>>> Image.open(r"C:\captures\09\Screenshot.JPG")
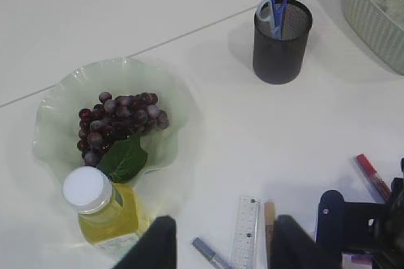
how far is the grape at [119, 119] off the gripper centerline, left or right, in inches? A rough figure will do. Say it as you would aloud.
Left five inches.
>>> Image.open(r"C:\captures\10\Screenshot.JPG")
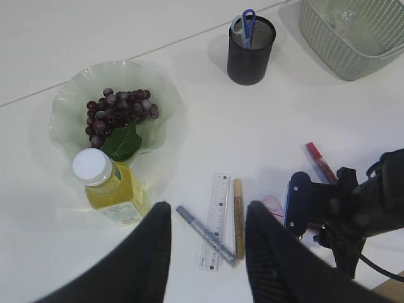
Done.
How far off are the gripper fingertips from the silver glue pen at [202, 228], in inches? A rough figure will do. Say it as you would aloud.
Sixteen inches.
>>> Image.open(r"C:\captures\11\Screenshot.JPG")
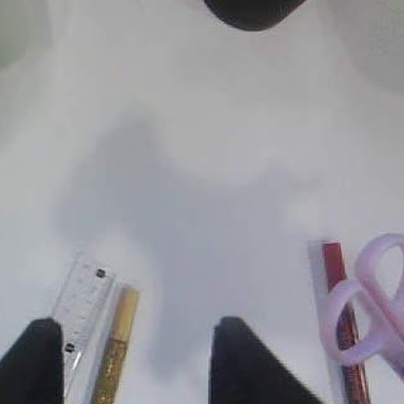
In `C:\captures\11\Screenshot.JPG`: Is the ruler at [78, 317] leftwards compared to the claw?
Yes.
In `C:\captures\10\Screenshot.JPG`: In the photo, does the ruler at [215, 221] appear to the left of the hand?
No.
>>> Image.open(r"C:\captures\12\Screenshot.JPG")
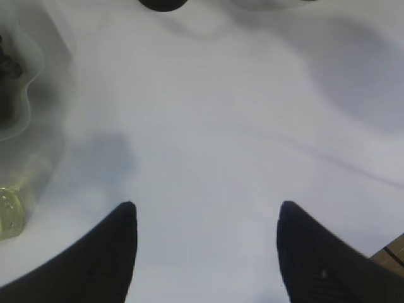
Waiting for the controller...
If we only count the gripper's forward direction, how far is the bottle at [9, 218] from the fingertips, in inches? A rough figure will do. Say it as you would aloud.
Seven inches.
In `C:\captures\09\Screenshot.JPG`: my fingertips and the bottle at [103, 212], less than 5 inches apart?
No.
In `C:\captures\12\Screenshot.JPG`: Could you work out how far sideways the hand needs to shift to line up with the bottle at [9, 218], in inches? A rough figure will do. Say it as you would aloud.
Left eight inches.
